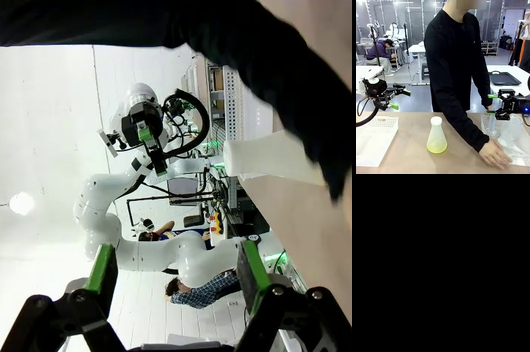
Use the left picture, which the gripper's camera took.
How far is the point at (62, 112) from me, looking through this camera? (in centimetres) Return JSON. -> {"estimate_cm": 389.1}
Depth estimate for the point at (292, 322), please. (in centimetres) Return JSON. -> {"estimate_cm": 8.7}
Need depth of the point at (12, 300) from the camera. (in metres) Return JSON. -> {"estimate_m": 2.651}
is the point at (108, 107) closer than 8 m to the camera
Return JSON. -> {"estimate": true}
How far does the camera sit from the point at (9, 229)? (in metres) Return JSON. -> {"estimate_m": 4.081}
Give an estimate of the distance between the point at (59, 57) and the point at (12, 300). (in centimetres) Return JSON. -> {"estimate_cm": 360.8}
